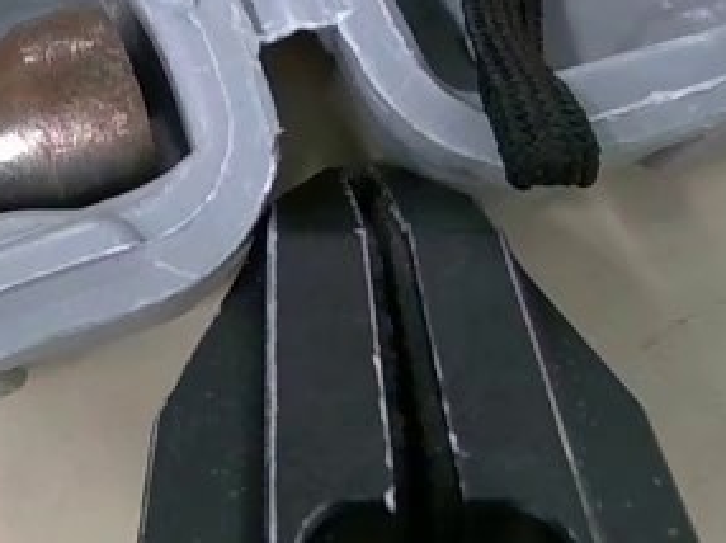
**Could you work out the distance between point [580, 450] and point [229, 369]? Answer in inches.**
Roughly 0.9 in.

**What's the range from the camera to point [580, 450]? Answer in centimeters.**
Depth: 6.5 cm.

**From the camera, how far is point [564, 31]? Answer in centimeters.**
The depth is 10.4 cm.

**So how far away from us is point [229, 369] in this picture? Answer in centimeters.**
Depth: 7.1 cm.

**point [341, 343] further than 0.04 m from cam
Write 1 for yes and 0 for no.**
1

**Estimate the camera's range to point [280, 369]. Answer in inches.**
Looks like 2.7 in.

